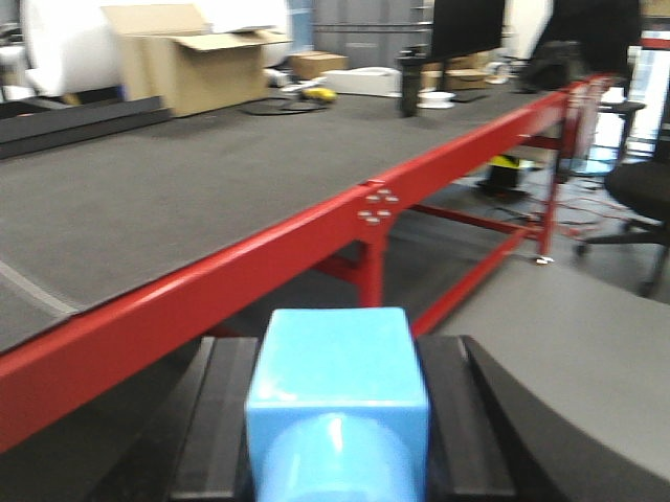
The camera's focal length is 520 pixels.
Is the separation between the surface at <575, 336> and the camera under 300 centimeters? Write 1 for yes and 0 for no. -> 1
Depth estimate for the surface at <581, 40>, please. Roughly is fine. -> 273 centimeters
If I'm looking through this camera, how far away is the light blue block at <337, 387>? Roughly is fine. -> 9 centimeters
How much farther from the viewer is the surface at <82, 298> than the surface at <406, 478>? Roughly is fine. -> 57 centimeters
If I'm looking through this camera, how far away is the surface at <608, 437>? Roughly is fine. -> 176 centimeters
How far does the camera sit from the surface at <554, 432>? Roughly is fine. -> 8 centimeters
